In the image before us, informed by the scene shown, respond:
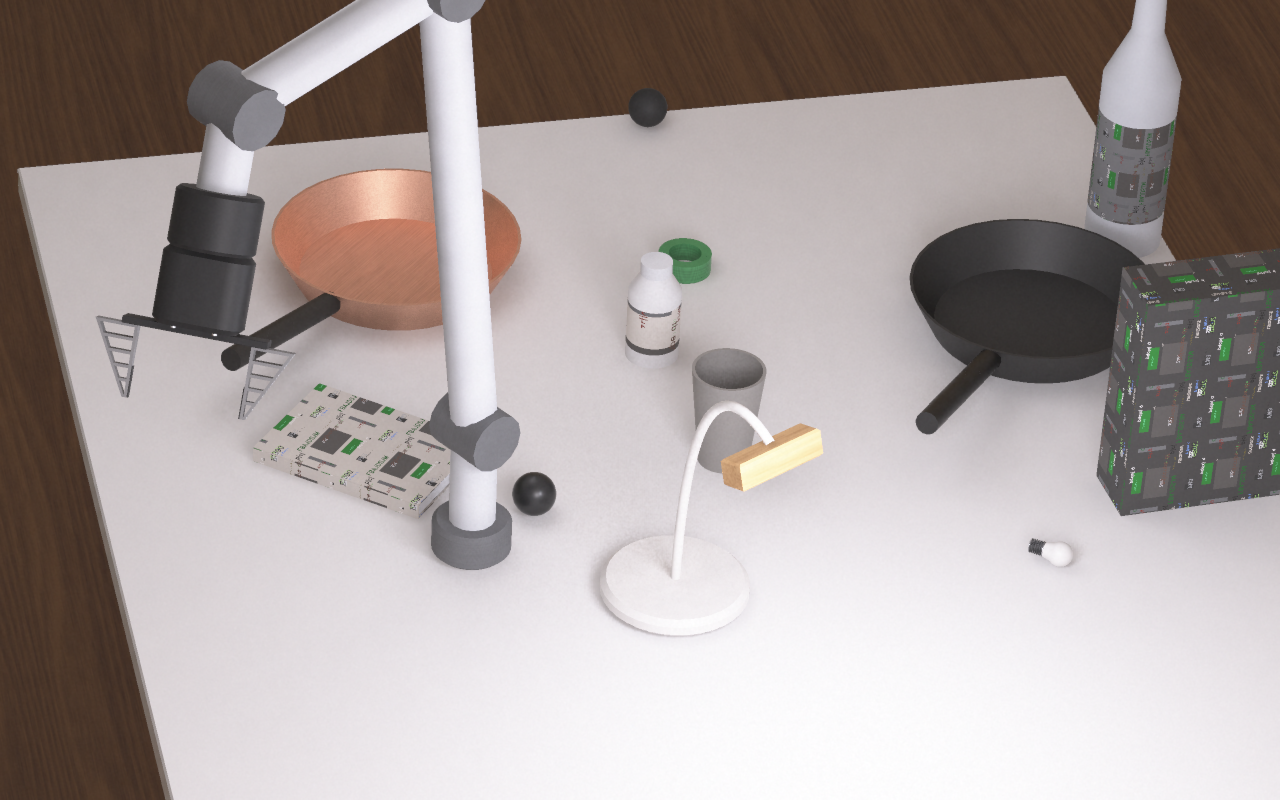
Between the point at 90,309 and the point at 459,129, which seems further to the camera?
the point at 90,309

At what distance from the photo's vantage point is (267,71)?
146.41 inches

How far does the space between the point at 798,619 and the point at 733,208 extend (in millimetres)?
662

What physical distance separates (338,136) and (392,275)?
1.579 metres

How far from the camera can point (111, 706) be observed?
5.045 metres

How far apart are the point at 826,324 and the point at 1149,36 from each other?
414 mm

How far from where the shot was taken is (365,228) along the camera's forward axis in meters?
4.528

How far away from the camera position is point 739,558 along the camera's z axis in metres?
4.125

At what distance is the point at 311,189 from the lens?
177.46 inches

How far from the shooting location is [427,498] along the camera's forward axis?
4162 mm

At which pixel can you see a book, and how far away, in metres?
(359, 451), 4.205 metres

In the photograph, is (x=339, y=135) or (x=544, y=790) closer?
(x=544, y=790)

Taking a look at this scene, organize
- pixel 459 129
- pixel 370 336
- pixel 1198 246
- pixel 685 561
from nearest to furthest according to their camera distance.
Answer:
pixel 459 129 < pixel 685 561 < pixel 370 336 < pixel 1198 246

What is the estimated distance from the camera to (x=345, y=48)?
3.721 metres

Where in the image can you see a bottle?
(653, 313)

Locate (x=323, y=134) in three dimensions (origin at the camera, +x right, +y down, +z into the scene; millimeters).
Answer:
(-411, -345, 6020)

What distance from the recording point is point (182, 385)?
4304 millimetres

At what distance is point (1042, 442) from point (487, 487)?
55.8cm

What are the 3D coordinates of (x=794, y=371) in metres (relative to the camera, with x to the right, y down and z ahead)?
(0.146, -0.027, 4.368)
